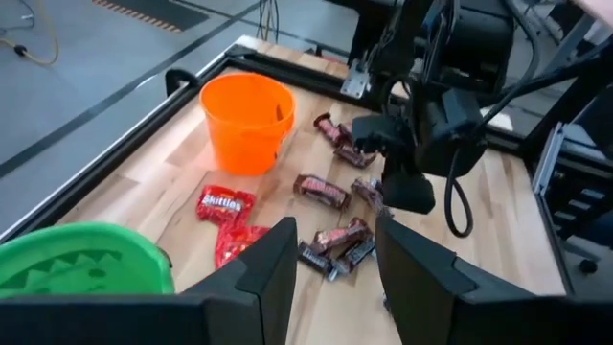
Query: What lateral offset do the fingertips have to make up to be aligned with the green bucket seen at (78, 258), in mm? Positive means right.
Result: -227
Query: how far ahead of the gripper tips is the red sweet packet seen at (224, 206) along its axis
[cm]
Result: 31.9
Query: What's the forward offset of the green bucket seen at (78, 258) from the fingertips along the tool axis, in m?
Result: 0.147
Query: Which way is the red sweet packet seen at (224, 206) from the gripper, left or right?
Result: left
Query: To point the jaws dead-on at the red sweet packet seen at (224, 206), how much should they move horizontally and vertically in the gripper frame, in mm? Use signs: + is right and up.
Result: -137, -144
